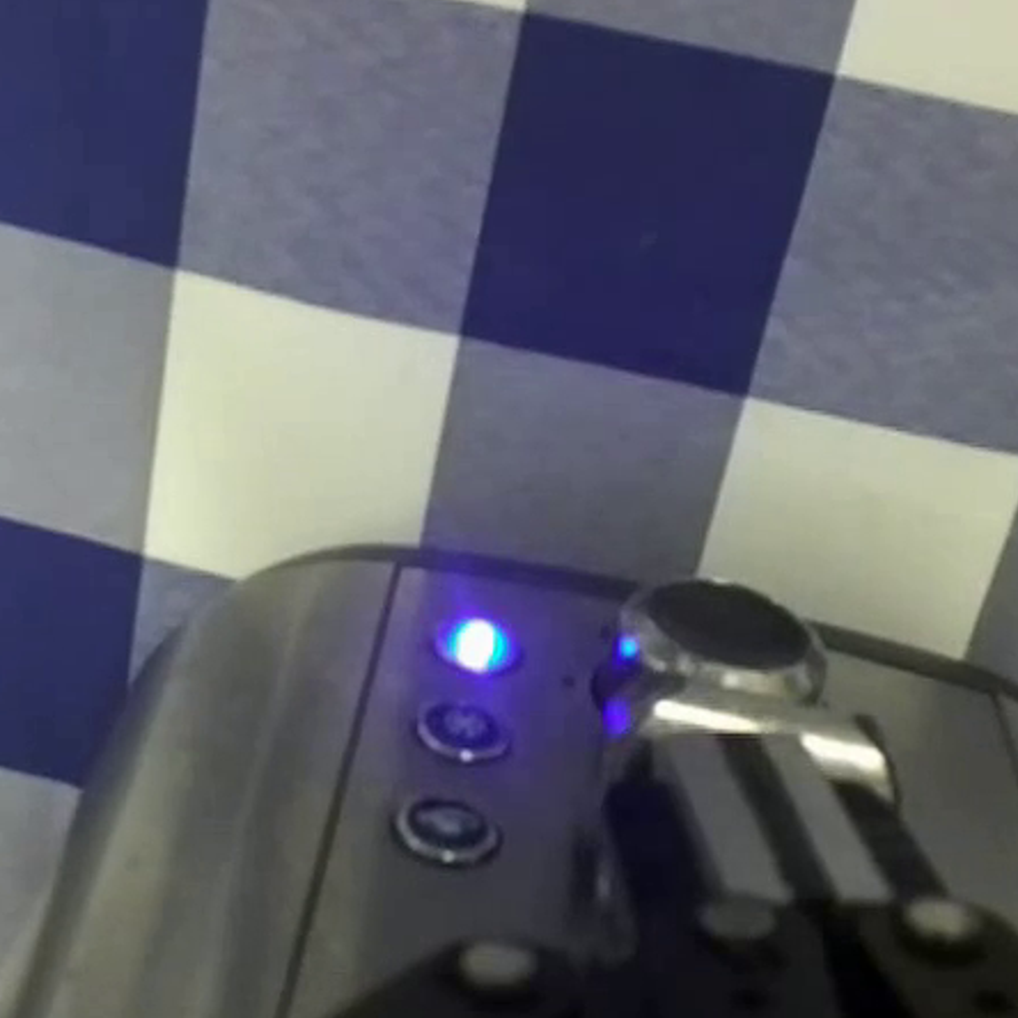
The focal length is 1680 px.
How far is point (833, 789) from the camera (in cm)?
15.8
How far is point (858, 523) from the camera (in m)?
0.238
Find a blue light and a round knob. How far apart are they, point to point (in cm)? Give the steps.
Blue light: at (475, 645), depth ≈ 20.7 cm
Round knob: at (709, 633), depth ≈ 19.2 cm
Offset across the image ≈ 2.6 cm
Depth offset = 20.7 - 19.2 = 1.5 cm
Straight-line distance = sqrt(offset across the image^2 + depth offset^2) = sqrt(2.6^2 + 1.5^2) = 3.0 cm
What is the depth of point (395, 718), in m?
0.195
